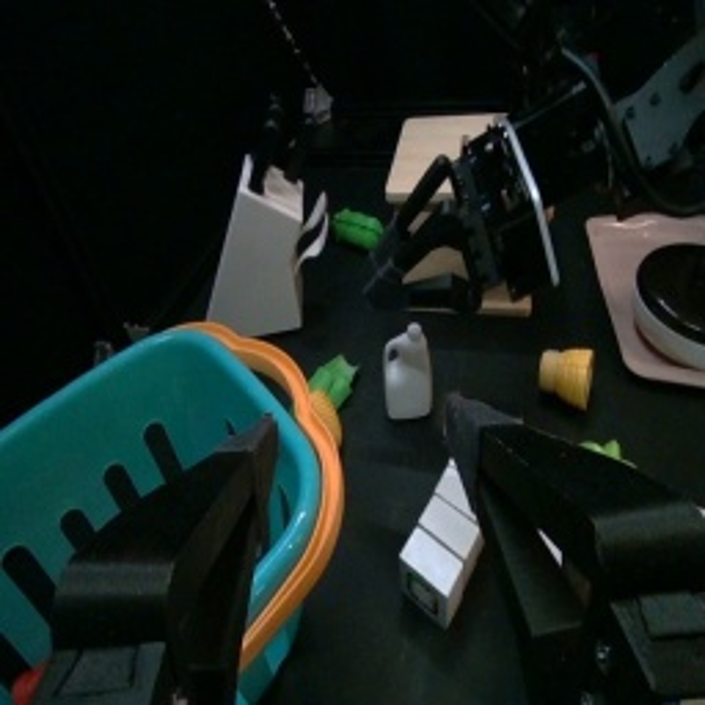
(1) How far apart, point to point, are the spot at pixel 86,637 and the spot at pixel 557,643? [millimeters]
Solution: About 97 millimetres
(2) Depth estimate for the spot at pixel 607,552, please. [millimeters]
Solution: About 71 millimetres
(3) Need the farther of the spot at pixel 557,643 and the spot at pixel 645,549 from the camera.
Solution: The spot at pixel 557,643
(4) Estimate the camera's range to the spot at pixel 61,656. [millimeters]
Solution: About 68 millimetres
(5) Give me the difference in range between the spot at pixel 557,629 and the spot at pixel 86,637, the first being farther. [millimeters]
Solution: About 32 millimetres
